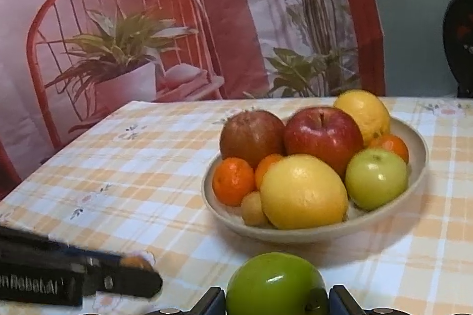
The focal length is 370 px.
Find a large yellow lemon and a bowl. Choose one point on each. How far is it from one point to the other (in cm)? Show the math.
Large yellow lemon: pixel (303, 193), depth: about 24.4 cm
Bowl: pixel (355, 222), depth: about 23.6 cm
Difference in the image plane: about 3.8 cm
Depth difference = 24.4 - 23.6 = 0.8 cm
Straight-line distance = sqrt(difference in the image plane^2 + depth difference^2) = sqrt(3.8^2 + 0.8^2) = 3.9 cm
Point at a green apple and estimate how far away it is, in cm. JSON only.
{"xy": [275, 298], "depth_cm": 12.8}
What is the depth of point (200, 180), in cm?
38.3
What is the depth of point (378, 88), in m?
1.060
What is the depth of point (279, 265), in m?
0.135
